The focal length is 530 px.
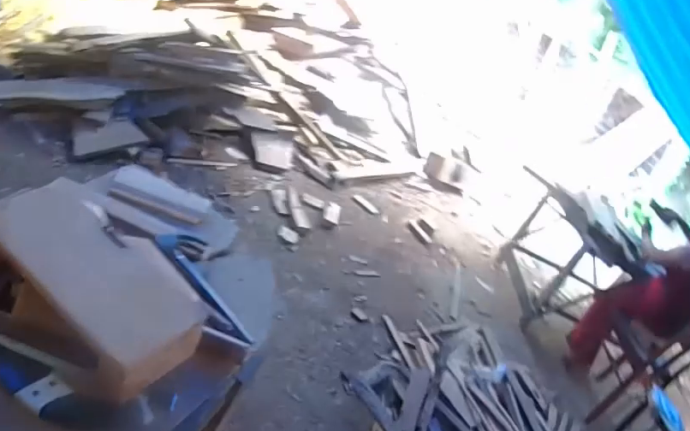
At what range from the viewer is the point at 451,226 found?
3109 millimetres

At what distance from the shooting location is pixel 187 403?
62.0cm

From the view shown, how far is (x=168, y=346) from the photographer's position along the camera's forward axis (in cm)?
57.4

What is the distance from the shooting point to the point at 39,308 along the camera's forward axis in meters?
0.55

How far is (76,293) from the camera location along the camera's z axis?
0.57 metres

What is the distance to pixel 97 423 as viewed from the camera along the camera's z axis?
52.5 cm
